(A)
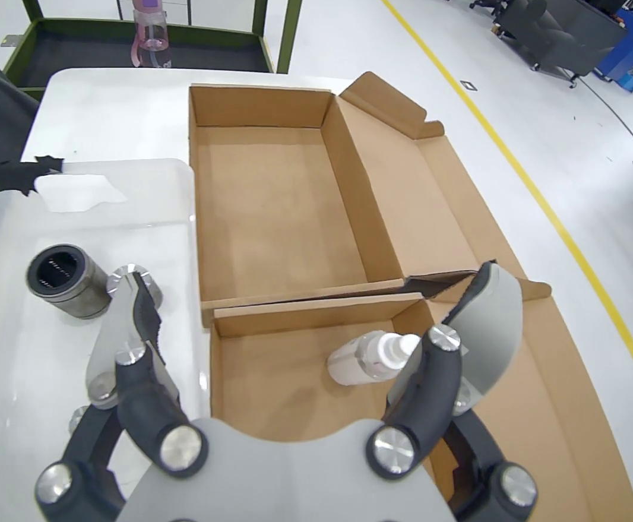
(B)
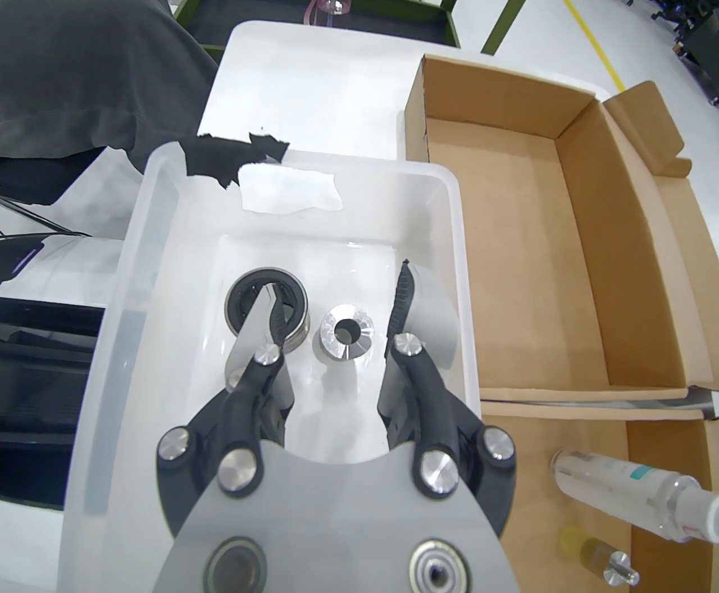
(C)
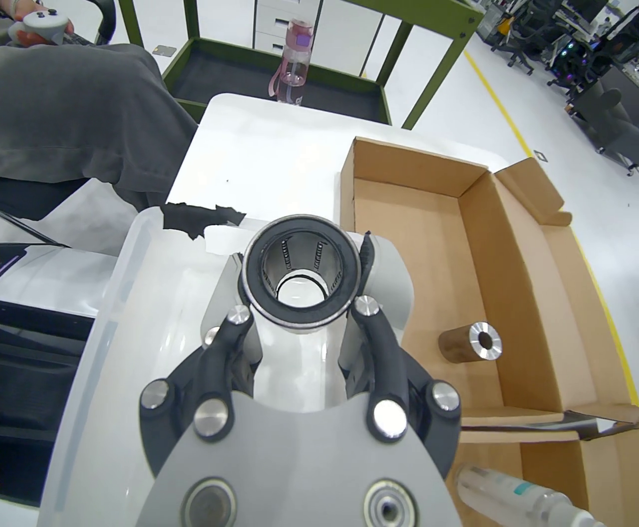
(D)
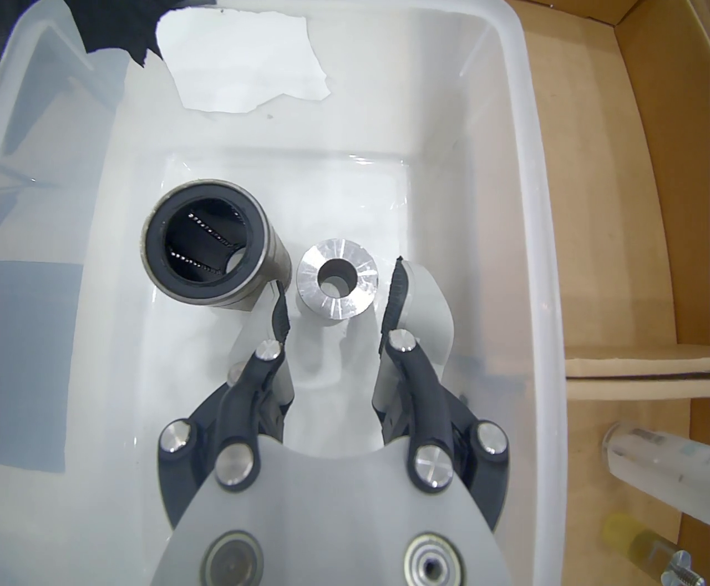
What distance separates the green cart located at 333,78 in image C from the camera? 80.3 centimeters
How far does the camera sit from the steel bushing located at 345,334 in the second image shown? 20.0 centimeters
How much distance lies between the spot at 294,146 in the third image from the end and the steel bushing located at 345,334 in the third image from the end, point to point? 22.2 centimeters
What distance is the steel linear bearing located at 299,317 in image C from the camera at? 10.0 centimeters
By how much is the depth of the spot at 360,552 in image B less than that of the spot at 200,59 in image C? 69.7 centimeters
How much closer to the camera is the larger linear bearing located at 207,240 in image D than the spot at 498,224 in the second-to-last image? 18.2 centimeters
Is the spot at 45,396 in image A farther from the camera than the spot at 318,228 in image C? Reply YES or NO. YES
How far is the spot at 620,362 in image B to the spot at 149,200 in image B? 40.6 centimeters
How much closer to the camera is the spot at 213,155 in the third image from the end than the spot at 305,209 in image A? 23.1 centimeters
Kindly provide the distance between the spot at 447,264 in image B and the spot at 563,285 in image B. 19.1 centimeters
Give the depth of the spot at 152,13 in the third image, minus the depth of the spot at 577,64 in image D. 144.3 centimeters
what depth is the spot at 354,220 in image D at 18.3 centimeters
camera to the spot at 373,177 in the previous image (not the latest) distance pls 37.5 centimeters
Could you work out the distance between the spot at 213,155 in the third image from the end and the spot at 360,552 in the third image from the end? 20.2 centimeters
